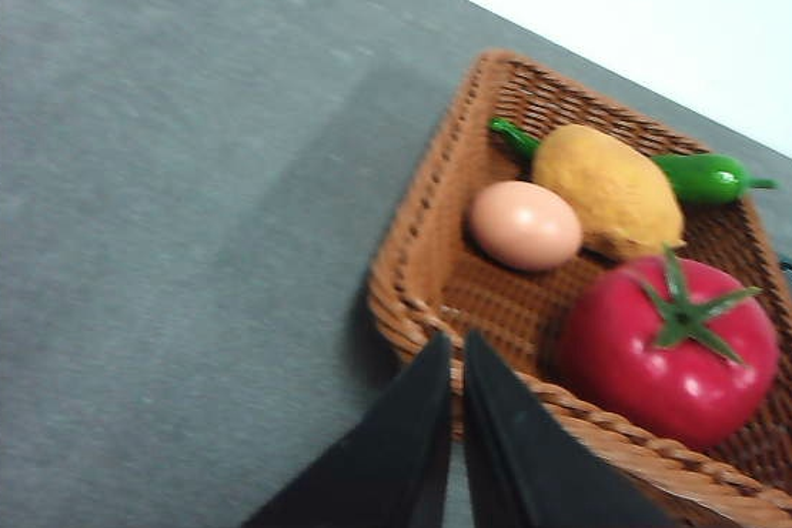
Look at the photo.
1. Along the camera's axes, how far is it from the green pepper at (699,176) to the orange-yellow fruit at (607,190) in each of left/right, up/down and forward/back? (Unit: mm)
69 mm to the left; 9 mm down; 53 mm back
2. In terms of horizontal position, does the gripper sit left of the glossy red tomato at (668,347)? (yes/no)
yes
3. To be horizontally centred in the wrist-camera photo, does the beige egg need to move right or left?
left
4. The glossy red tomato at (668,347) stays where it is. Does the green pepper need to move up or down in the image to get there?
down
5. Which is it for the green pepper to reach the glossy red tomato at (668,347): farther from the camera, or closer to it?
closer
